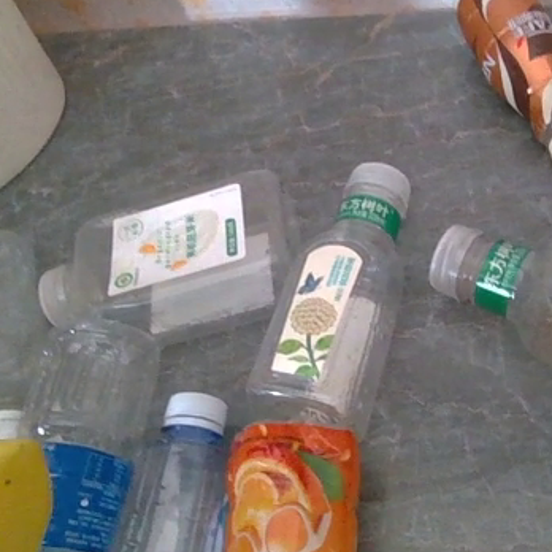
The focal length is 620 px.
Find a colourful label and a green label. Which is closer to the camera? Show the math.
Colourful label: pixel (294, 473), depth: about 27.3 cm
Green label: pixel (502, 267), depth: about 32.5 cm
Compare the depths: 27.3 < 32.5
Closer to the camera: colourful label
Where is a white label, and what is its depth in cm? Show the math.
Pixel: (192, 235)
Edge pixels: (111, 258), (243, 219)
Size in the image = sqrt((243 - 111)^2 + (258 - 219)^2) = 138 px
True size: about 8.6 cm
Distance from the camera = focal length * true size / size in the image = 620 * 8.6 / 138 = 38.6 cm
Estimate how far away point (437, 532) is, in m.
0.302
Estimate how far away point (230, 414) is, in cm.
36.0
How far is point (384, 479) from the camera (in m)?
0.322
